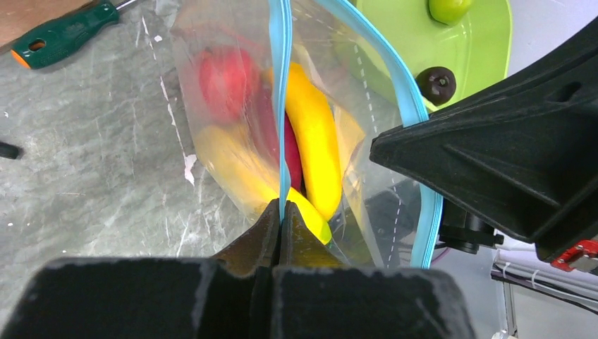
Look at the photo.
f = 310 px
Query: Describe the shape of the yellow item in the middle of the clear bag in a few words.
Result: long and slightly curved
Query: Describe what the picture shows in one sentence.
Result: A black gripper is at a clear zip bag with a blue seal holding red and yellow produce-like items, above a gray work surface with a green bin nearby.
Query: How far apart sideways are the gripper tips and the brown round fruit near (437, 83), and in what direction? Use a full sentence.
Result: The lateral offset of the brown round fruit near (437, 83) from the gripper fingertips is 21.8 centimeters right.
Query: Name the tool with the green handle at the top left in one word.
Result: Screwdriver
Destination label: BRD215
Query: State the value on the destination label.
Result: BRD215
